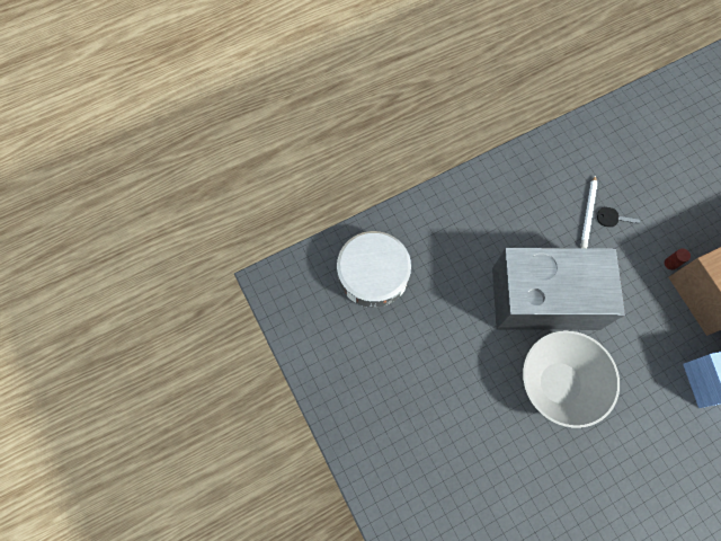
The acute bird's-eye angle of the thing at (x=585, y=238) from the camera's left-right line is 75°.
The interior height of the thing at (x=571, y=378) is 3.6 centimeters.
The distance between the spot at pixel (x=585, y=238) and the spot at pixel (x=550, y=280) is 11.9 centimeters.
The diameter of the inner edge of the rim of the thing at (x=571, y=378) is 9.8 centimeters.
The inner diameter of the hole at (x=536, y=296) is 1.9 centimeters.
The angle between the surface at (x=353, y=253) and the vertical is 90°.
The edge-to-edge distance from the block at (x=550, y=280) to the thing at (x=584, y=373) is 1.1 centimeters.
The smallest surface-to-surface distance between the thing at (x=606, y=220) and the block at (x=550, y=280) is 5.9 centimeters.
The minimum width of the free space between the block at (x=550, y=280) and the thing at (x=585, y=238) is 2.5 centimeters.
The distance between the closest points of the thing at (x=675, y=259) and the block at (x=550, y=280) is 8.7 centimeters.
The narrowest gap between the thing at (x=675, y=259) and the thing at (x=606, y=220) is 5.2 centimeters.
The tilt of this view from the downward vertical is 19°.
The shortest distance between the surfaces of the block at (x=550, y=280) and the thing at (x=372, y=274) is 10.0 centimeters.
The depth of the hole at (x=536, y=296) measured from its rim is 0.8 centimeters.
